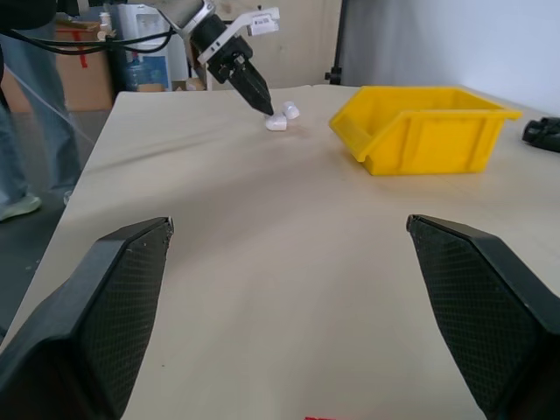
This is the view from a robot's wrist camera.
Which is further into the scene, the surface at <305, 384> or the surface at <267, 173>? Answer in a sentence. Between the surface at <305, 384> and the surface at <267, 173>, the object deeper in the scene is the surface at <267, 173>.
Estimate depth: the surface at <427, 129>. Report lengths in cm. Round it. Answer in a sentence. Judging by eye, the surface at <427, 129> is 36 cm from the camera.
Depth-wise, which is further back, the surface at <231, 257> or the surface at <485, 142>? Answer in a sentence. In this photo, of the surface at <231, 257> and the surface at <485, 142>, the more distant one is the surface at <485, 142>.
